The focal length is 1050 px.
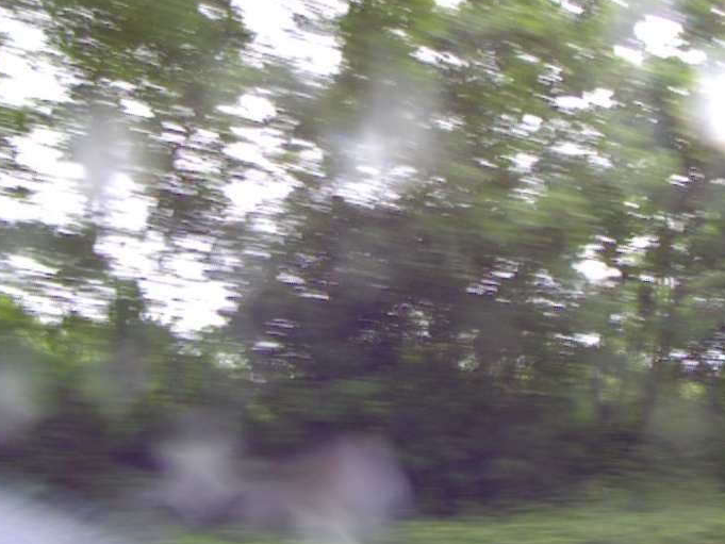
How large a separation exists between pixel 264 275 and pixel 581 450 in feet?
12.8

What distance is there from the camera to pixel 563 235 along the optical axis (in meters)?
7.29

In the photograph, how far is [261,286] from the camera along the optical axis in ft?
25.5

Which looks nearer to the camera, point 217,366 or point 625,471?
point 217,366

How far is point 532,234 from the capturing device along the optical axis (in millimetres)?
7081

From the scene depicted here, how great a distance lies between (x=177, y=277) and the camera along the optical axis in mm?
9944

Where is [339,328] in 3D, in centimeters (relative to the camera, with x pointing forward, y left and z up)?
(1011, 23, -53)

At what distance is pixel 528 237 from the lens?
7639 mm

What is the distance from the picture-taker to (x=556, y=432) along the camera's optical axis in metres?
11.2

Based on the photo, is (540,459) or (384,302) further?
(540,459)

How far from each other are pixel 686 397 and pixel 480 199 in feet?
20.0

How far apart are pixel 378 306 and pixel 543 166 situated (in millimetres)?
1798

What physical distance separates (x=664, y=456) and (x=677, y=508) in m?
1.82

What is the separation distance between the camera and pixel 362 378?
313 inches

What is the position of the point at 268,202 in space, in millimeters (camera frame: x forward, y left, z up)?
(12141, 1086, 745)

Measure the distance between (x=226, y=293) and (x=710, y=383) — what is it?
7.62 m

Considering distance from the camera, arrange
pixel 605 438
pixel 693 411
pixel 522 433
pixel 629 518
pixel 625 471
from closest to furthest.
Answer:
pixel 629 518 → pixel 522 433 → pixel 625 471 → pixel 605 438 → pixel 693 411

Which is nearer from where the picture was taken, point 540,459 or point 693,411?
point 540,459

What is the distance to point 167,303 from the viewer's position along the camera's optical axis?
9589mm

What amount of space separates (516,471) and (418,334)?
173cm

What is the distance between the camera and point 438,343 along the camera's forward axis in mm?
10653

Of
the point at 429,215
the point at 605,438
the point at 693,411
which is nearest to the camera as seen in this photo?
the point at 429,215

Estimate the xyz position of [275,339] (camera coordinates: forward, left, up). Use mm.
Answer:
(9724, 816, -605)
